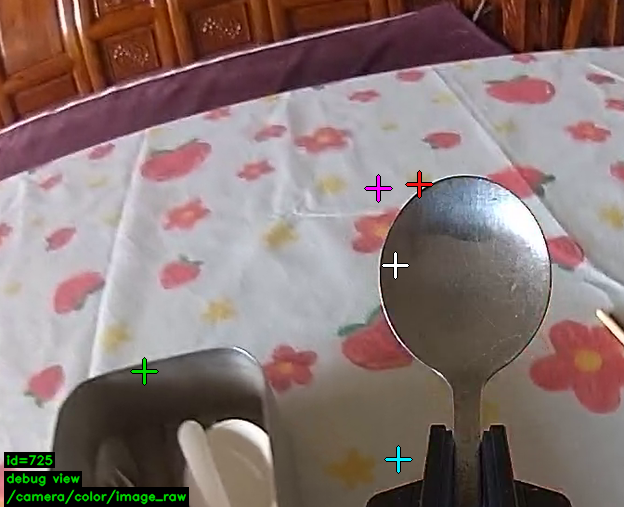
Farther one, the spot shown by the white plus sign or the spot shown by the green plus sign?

the spot shown by the green plus sign

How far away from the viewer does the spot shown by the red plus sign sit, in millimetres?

472 mm

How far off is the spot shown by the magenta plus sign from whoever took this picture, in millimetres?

479 mm

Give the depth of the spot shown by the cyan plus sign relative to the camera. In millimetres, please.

282 mm

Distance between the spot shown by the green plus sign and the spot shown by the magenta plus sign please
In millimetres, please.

261 mm

